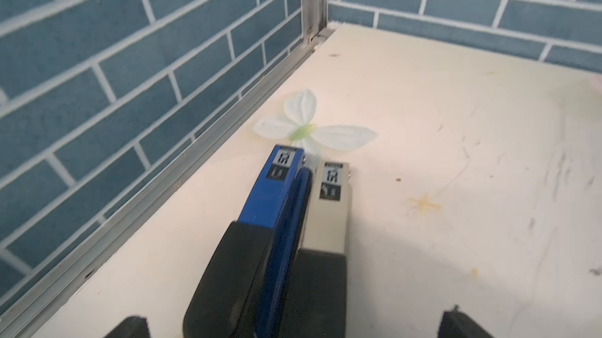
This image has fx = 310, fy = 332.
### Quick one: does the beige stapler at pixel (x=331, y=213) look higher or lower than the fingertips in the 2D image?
Higher

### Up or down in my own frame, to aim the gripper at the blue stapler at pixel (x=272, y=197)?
Down

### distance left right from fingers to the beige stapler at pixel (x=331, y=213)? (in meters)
0.023 meters to the right

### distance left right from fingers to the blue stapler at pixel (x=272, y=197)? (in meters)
0.014 meters to the left

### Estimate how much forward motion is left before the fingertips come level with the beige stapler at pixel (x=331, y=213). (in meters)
Approximately 0.086 meters

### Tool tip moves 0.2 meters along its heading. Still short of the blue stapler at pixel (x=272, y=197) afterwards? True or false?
False

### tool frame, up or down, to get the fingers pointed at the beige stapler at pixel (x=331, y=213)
Down

